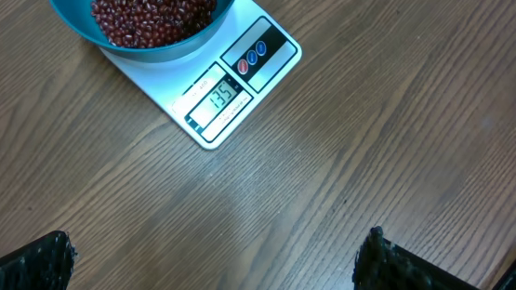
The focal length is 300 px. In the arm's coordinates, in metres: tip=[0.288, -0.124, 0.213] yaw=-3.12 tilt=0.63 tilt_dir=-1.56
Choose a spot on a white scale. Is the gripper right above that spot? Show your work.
White scale: pixel (215, 84)
Going straight down, the gripper lands at: (216, 212)
Gap right in the image ≈ -0.004 m
Gap up in the image ≈ 0.131 m
Image right, in the arm's axes = (cos(yaw), sin(yaw)) = (cos(-3.12), sin(-3.12)) = (-1.000, -0.022)
Image up, in the arm's axes = (-sin(yaw), cos(yaw)) = (0.022, -1.000)
Move = gap right × image right + gap up × image up = -0.004 × (-1.000, -0.022) + 0.131 × (0.022, -1.000) = (0.007, -0.131) m
Goal = tip + move = (0.288, -0.124) + (0.007, -0.131) = (0.295, -0.255) m
Distance to move = √(0.007² + (-0.131)²) = 0.131 m
Lined up (within 0.02 m)? 0.131 ≥ 0.02, so no
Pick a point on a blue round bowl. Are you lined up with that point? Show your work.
Blue round bowl: pixel (68, 7)
Going straight down, the gripper lands at: (216, 212)
Gap right in the image ≈ -0.128 m
Gap up in the image ≈ 0.171 m
Image right, in the arm's axes = (cos(yaw), sin(yaw)) = (cos(-3.12), sin(-3.12)) = (-1.000, -0.022)
Image up, in the arm's axes = (-sin(yaw), cos(yaw)) = (0.022, -1.000)
Move = gap right × image right + gap up × image up = -0.128 × (-1.000, -0.022) + 0.171 × (0.022, -1.000) = (0.132, -0.168) m
Goal = tip + move = (0.288, -0.124) + (0.132, -0.168) = (0.420, -0.292) m
Distance to move = √(0.132² + (-0.168)²) = 0.214 m
Lined up (within 0.02 m)? 0.214 ≥ 0.02, so no
